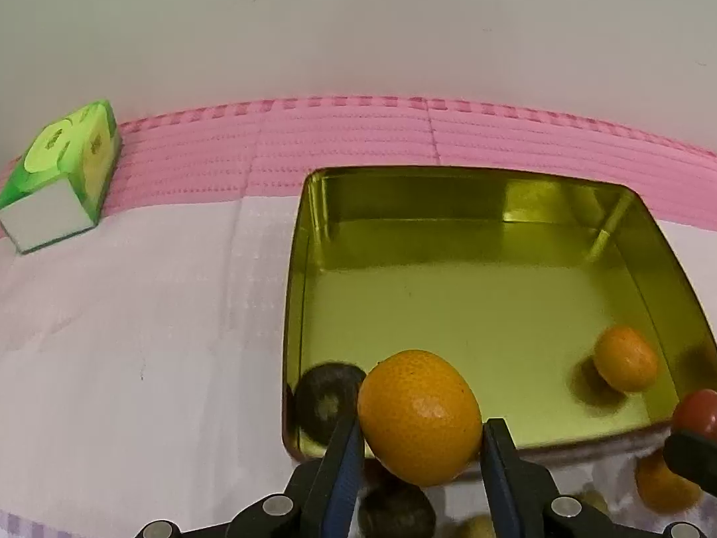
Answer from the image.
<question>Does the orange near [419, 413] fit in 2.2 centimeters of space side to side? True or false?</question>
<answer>False</answer>
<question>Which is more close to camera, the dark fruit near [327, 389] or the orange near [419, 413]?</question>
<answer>The orange</answer>
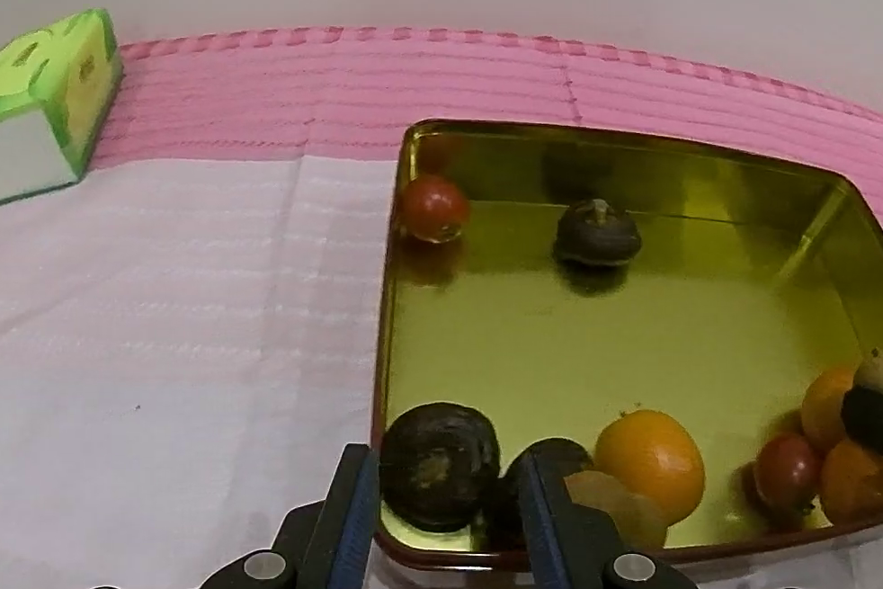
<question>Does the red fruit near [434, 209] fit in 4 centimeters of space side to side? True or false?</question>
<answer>True</answer>
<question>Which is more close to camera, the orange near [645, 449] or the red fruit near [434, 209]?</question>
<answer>The orange</answer>
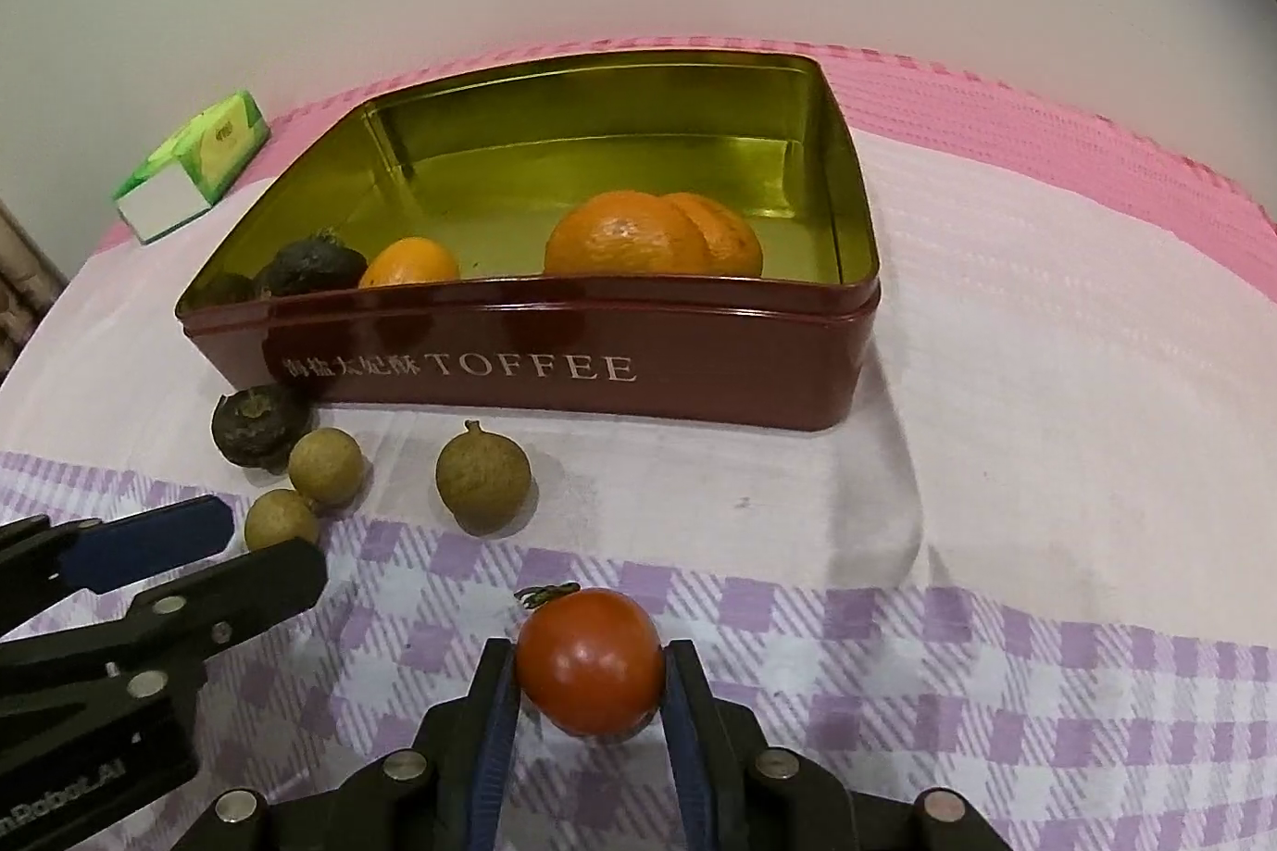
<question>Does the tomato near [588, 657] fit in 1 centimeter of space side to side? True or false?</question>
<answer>False</answer>
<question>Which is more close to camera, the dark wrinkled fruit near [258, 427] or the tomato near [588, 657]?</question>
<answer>The tomato</answer>
